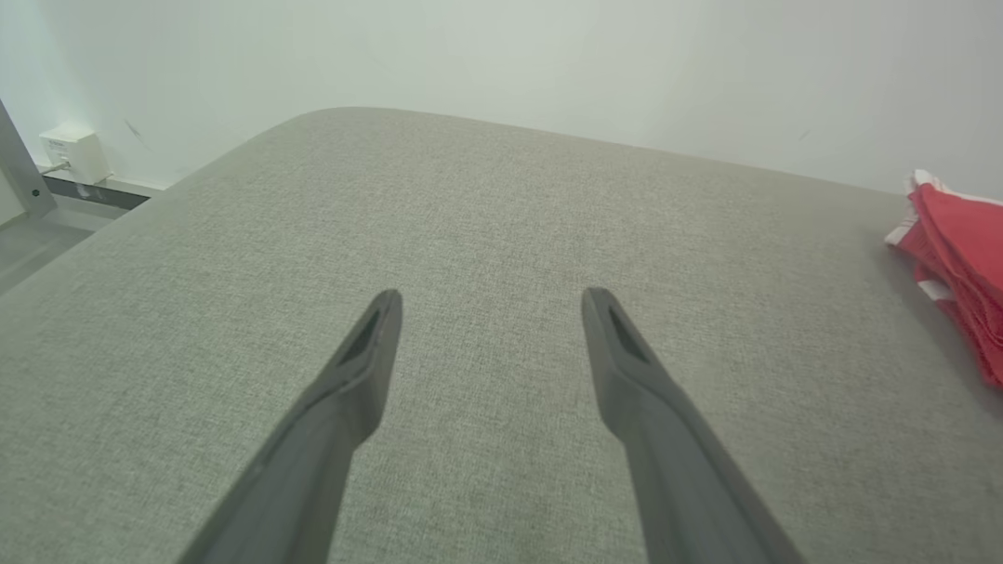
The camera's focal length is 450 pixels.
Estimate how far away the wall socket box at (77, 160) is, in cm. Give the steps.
True size ~ 10.8 cm
Edges: (64, 126), (86, 183)
Size in the image = sqrt((86 - 64)**2 + (183 - 126)**2) = 61 px
Depth = focal length * true size / size in the image = 450 * 10.8 / 61 = 79.7 cm
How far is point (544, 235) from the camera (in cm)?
27.9
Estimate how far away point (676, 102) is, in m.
0.567
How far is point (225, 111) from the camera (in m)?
0.716
